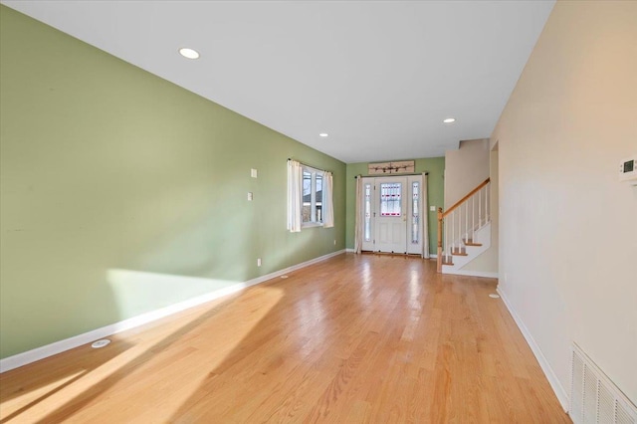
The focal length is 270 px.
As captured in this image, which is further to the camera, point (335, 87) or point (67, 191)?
point (335, 87)

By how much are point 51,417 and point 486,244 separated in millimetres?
5545

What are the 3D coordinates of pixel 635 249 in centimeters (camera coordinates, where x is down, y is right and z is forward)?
(14, 120, 102)

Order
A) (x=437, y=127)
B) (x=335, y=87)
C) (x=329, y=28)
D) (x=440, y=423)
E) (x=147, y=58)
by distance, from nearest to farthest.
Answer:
(x=440, y=423), (x=329, y=28), (x=147, y=58), (x=335, y=87), (x=437, y=127)

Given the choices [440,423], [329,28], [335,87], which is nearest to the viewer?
[440,423]

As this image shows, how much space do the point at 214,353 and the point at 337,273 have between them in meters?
3.16

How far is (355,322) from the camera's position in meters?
2.79

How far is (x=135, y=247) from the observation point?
8.79ft

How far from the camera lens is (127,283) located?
2.61m

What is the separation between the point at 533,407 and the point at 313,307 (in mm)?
2137

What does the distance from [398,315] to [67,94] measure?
371 cm

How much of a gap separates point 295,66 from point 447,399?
116 inches

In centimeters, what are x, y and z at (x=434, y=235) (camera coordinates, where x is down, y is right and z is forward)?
(59, 295, 687)

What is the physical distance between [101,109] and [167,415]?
8.20 feet

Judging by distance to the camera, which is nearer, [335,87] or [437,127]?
[335,87]

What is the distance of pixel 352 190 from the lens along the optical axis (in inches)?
308

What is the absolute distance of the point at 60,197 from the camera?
2.18m

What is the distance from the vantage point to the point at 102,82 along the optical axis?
2428mm

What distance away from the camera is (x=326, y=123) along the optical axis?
14.4 feet

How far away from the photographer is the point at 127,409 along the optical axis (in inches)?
61.7

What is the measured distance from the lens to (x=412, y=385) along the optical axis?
1778 mm

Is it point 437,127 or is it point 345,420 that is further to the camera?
point 437,127

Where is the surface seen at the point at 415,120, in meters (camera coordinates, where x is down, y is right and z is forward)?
(-1.41, 1.50, 4.18)
